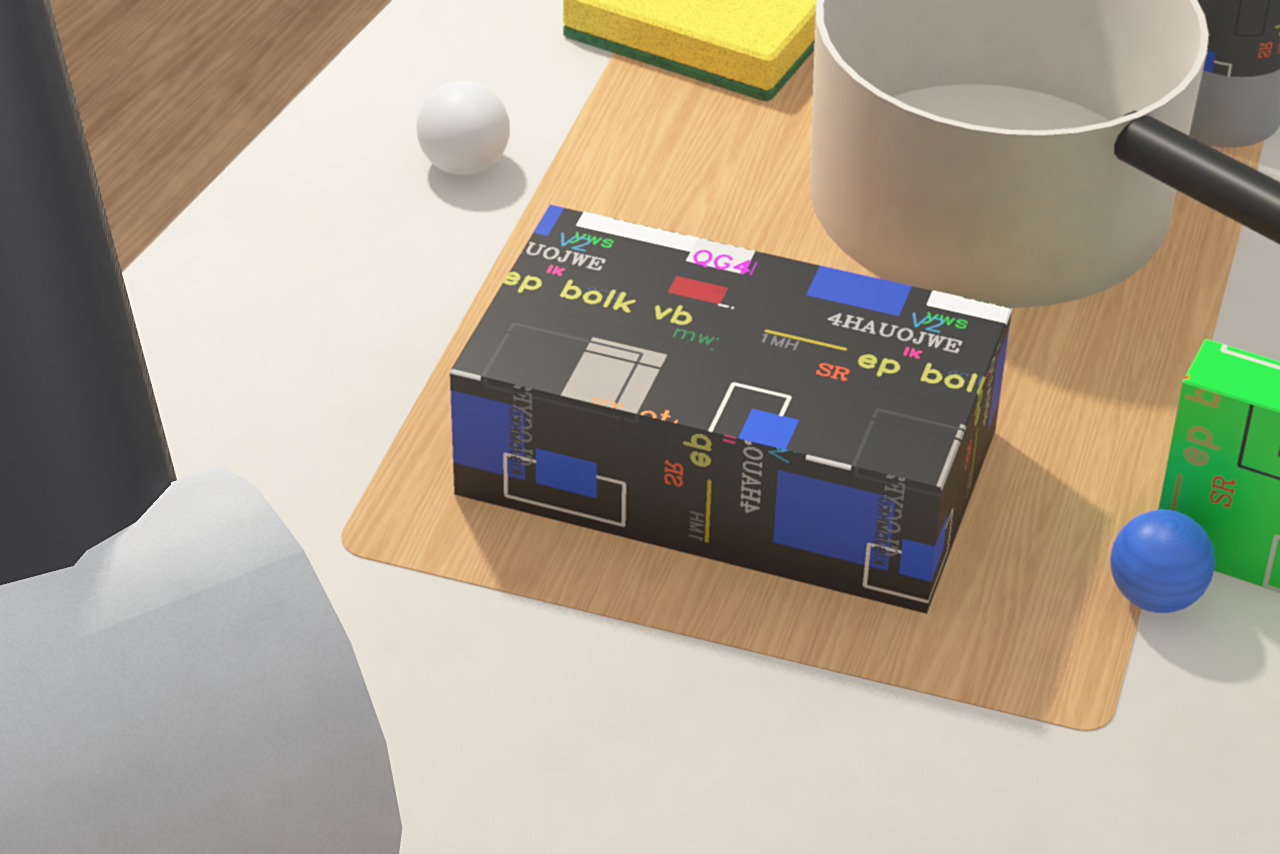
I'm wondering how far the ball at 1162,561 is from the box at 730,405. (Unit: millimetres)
Around 174mm.
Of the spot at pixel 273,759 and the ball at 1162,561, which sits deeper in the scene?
The ball at 1162,561 is the more distant one.
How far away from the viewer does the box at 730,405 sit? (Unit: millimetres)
The box at 730,405 sits about 1098mm away.
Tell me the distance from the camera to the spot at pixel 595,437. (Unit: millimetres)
About 1108mm.
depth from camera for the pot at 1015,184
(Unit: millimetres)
About 1203mm.
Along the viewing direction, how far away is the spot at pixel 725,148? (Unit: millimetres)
The spot at pixel 725,148 sits about 1333mm away.
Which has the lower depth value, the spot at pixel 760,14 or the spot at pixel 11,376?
That's the spot at pixel 11,376.
